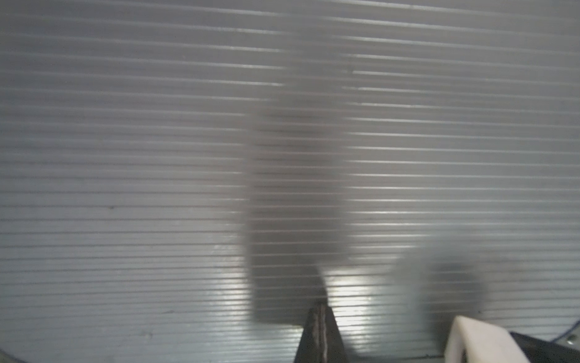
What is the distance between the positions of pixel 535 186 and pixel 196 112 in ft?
0.45

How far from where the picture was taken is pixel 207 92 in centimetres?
7.2

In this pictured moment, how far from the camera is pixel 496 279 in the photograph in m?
0.09

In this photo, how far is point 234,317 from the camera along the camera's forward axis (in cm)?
9.0

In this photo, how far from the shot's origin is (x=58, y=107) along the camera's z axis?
7.1 cm

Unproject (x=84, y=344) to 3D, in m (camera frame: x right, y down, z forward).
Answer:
(-0.089, 0.066, 0.092)

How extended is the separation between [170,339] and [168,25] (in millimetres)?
114

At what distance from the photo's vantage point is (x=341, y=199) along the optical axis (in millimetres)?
80

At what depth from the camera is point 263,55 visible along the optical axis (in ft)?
0.23

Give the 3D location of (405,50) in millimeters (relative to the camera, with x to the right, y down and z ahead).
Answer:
(40, -42, 71)

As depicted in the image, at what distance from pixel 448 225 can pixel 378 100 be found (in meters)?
0.06

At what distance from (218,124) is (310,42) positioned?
1.58 inches

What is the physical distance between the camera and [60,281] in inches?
3.34

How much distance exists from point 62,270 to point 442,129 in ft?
0.51

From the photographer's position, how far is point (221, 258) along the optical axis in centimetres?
8.3

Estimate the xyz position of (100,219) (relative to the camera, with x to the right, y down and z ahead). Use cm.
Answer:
(-7.0, 1.3, 8.0)

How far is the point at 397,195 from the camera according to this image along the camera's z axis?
0.263ft

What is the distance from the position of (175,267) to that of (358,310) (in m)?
0.08
